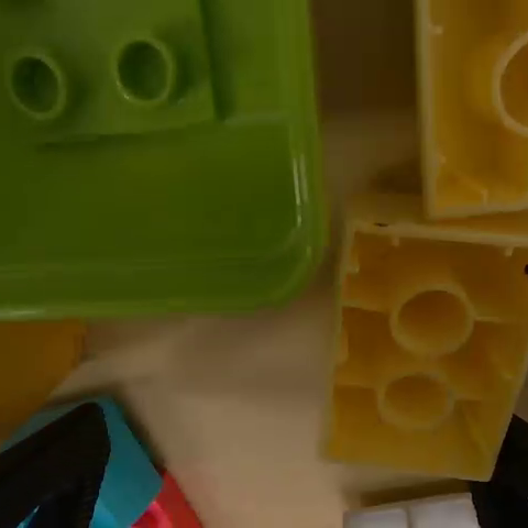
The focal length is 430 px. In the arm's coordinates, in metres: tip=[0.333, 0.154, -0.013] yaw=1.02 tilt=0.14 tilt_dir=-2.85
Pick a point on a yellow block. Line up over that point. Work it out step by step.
Yellow block: at (433, 342)
Where the gripper would land: (290, 393)
Offset right in the image: about 0.025 m
Offset up in the image: about 0.030 m
Image right, in the arm's axes = (cos(yaw), sin(yaw)) = (cos(1.02), sin(1.02)) = (0.523, 0.852)
Image up, in the arm's axes = (-sin(yaw), cos(yaw)) = (-0.852, 0.523)
Move = offset right * image right + offset up * image up = 0.025 * (0.523, 0.852) + 0.030 * (-0.852, 0.523) = (-0.012, 0.037) m
Goal = tip + move = (0.333, 0.154) + (-0.012, 0.037) = (0.321, 0.191) m
Length of the move = sqrt((-0.012)^2 + 0.037^2) = 0.039 m
Lined up before the move (within 0.02 m)? 0.039 >= 0.02, so no
